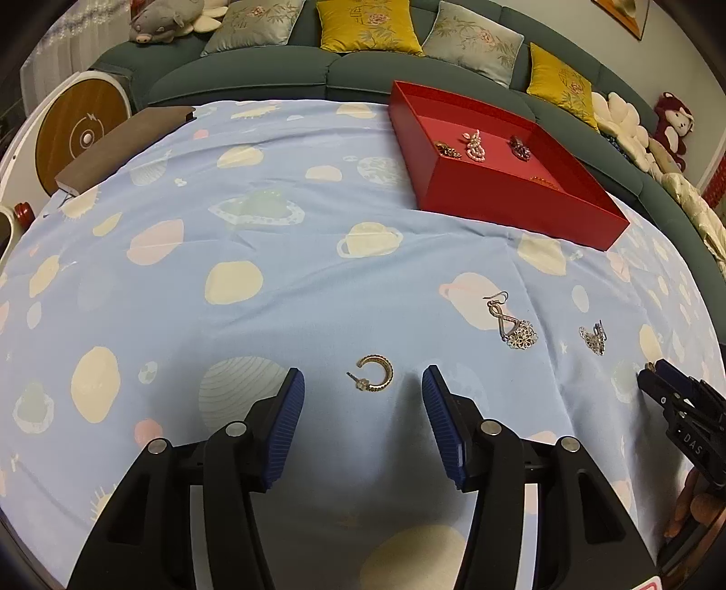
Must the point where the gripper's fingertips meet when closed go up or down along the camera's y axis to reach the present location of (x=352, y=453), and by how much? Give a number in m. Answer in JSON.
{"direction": "down", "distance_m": 0.029}

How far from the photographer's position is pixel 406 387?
129mm

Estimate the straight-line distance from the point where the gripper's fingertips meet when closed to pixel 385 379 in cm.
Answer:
1.0

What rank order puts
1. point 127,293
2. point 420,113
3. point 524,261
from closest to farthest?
point 127,293
point 524,261
point 420,113

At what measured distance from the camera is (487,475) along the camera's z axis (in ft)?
0.198

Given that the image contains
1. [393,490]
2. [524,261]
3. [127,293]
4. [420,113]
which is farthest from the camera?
[420,113]

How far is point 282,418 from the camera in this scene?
89 mm

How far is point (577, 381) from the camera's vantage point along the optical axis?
0.463 ft

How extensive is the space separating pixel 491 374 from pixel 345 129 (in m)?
0.275

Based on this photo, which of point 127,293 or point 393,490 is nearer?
point 393,490

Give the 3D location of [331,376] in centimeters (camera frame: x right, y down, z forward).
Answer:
(-1.5, 3.3, 12.7)

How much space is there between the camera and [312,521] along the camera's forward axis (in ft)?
0.296

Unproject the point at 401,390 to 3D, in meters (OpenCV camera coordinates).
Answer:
(0.017, 0.040, 0.128)

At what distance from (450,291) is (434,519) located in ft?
0.412

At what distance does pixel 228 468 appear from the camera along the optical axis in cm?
5.9

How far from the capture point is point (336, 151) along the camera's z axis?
0.238 metres

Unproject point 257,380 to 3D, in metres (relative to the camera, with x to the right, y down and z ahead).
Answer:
(-0.050, 0.035, 0.120)

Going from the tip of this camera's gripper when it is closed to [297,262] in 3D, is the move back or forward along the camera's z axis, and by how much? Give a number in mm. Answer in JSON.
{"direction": "forward", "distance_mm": 29}

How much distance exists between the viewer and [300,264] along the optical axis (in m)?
0.159

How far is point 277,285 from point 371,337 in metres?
0.059

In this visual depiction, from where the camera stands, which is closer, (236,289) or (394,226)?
(236,289)

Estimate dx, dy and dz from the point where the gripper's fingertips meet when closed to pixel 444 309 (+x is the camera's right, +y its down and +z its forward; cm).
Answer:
(4.6, -3.2, 2.6)

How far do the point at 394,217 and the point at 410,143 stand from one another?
0.278ft

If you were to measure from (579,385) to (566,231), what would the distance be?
0.491ft

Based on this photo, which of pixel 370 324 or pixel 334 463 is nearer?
pixel 334 463

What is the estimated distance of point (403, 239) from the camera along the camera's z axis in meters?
0.182

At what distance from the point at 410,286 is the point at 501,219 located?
0.111 meters
